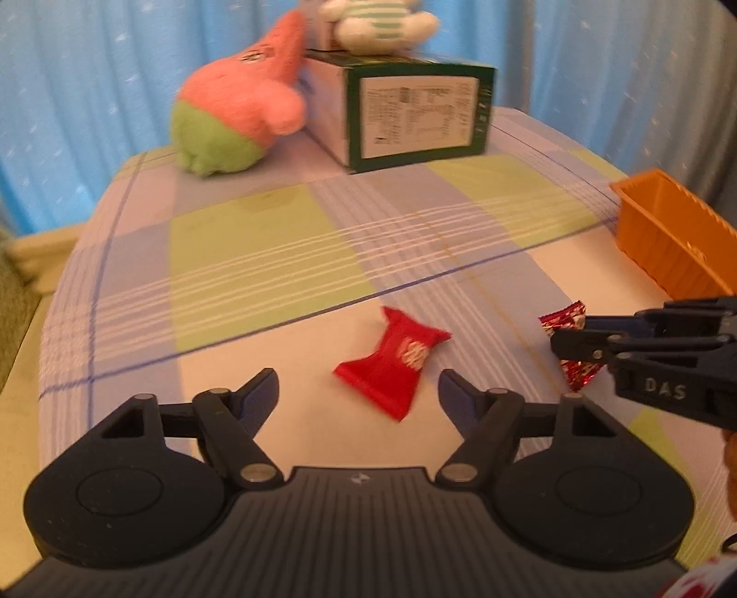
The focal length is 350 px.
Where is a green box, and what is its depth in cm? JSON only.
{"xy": [414, 117], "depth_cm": 34.6}
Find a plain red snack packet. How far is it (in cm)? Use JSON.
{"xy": [391, 363], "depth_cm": 18.3}
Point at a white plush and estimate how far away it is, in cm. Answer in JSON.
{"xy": [377, 22], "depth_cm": 27.7}
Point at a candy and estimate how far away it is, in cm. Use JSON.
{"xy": [564, 320], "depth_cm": 18.2}
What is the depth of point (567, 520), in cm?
4.1
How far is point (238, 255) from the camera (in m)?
0.27
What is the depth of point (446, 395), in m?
0.13
